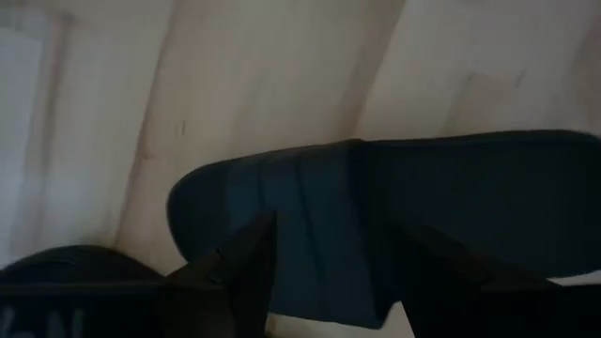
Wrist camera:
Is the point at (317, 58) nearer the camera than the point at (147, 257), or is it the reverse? point at (317, 58)
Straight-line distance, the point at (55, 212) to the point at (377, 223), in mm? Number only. 249
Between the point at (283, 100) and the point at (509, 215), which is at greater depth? point at (283, 100)
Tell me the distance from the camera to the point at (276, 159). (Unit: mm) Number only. 152
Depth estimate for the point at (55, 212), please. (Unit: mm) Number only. 238
